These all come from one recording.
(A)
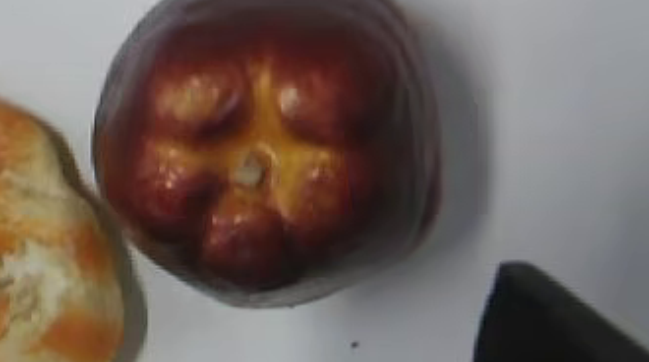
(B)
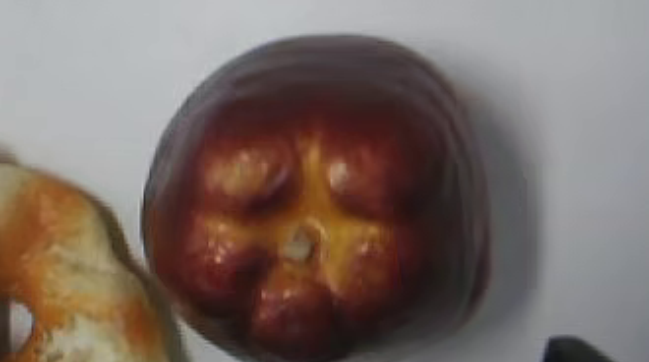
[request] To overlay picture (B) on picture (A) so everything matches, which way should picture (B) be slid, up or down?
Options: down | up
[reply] up
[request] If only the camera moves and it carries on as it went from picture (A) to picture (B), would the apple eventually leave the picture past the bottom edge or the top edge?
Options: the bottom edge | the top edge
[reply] the bottom edge
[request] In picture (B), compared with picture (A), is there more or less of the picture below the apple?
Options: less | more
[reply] less
